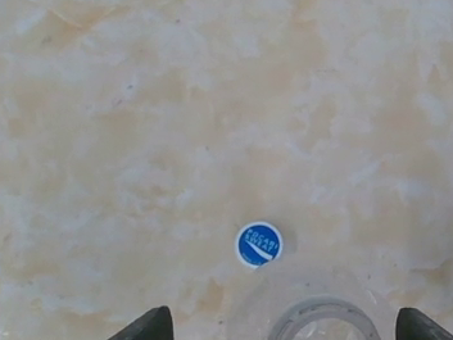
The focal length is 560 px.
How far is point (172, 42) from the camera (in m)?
0.368
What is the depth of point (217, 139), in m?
0.359
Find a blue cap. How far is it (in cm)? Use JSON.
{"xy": [259, 241], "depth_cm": 33.4}
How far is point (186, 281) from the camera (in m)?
0.344
